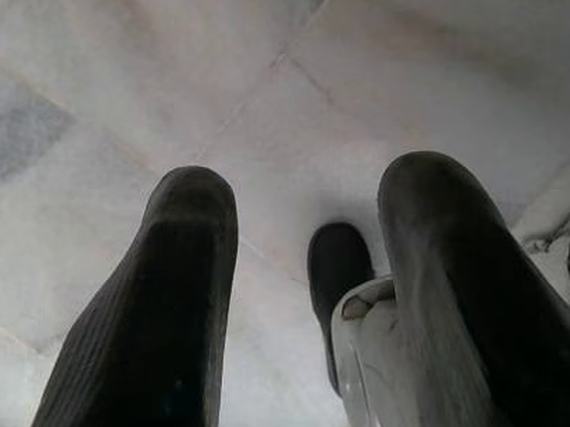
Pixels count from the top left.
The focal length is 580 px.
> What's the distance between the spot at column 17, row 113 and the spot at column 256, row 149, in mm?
Approximately 273 millimeters.
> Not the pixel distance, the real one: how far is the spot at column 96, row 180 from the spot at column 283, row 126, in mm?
219 millimeters or so.
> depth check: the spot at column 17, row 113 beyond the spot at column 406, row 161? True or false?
true
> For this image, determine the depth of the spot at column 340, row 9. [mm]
624 millimeters, roughly.
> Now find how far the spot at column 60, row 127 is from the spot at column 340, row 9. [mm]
Somewhere around 341 millimeters.
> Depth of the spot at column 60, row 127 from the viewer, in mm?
I'd say 634 millimeters.
